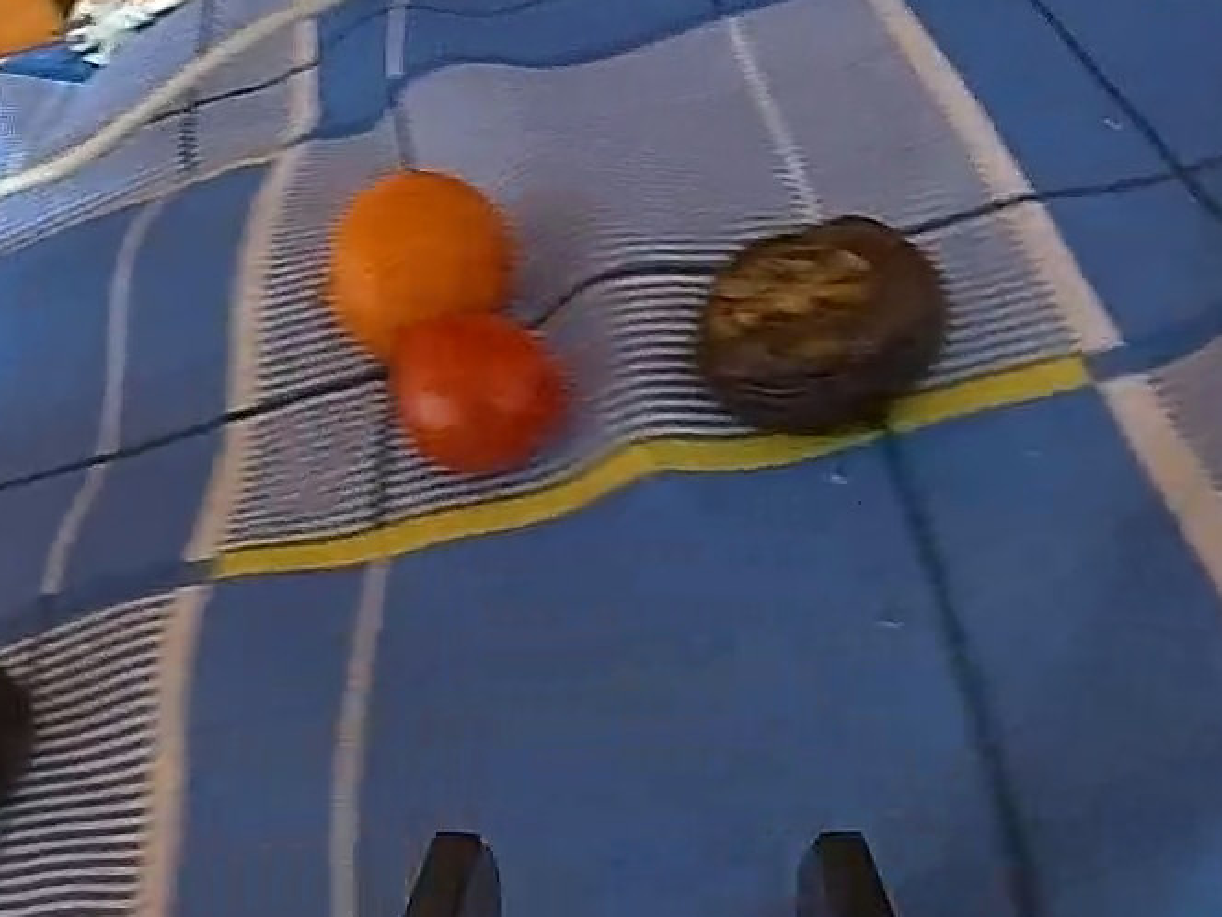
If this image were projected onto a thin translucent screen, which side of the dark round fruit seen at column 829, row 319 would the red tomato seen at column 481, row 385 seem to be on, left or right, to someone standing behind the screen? right
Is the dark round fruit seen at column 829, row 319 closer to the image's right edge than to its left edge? yes
